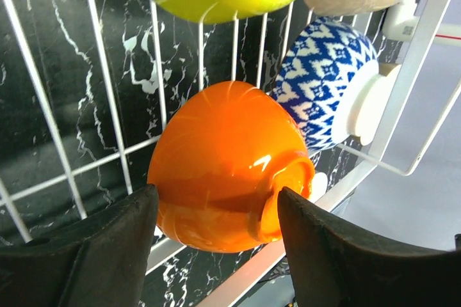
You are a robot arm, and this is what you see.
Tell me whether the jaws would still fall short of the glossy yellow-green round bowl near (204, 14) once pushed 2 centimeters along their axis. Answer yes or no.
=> Yes.
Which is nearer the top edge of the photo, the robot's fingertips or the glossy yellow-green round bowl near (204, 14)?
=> The glossy yellow-green round bowl near (204, 14).
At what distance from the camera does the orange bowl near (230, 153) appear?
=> 13.1 centimeters.
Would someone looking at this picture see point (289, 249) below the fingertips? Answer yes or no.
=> Yes.
